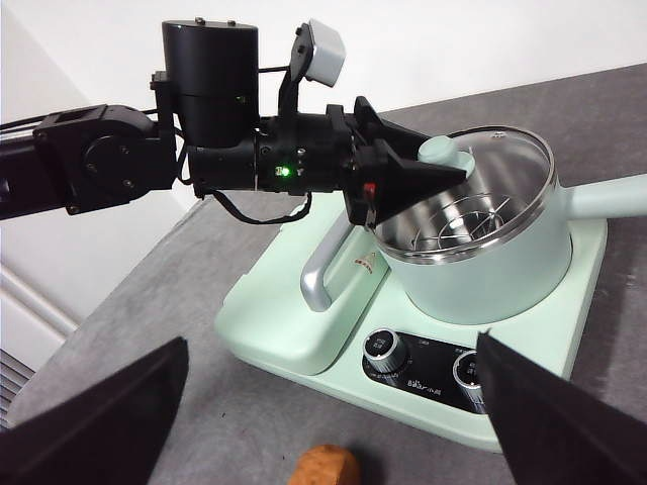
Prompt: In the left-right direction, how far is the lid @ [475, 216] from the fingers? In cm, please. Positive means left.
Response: -12.6

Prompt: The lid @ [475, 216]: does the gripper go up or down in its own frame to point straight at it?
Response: down

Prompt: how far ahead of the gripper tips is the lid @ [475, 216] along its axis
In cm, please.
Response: 27.6

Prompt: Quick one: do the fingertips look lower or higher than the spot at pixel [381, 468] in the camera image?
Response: higher

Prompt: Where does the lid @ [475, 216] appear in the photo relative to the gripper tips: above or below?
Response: above

